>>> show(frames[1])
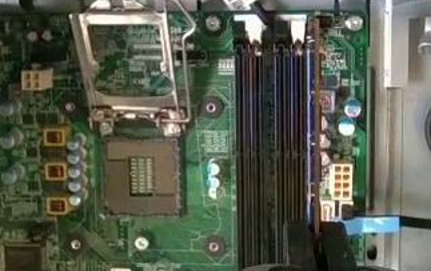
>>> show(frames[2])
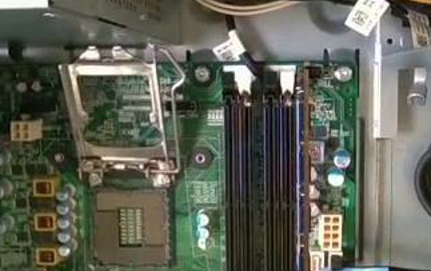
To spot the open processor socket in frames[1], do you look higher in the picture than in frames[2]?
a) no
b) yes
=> b
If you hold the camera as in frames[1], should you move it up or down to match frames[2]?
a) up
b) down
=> a
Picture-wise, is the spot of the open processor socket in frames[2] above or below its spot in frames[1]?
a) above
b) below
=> b
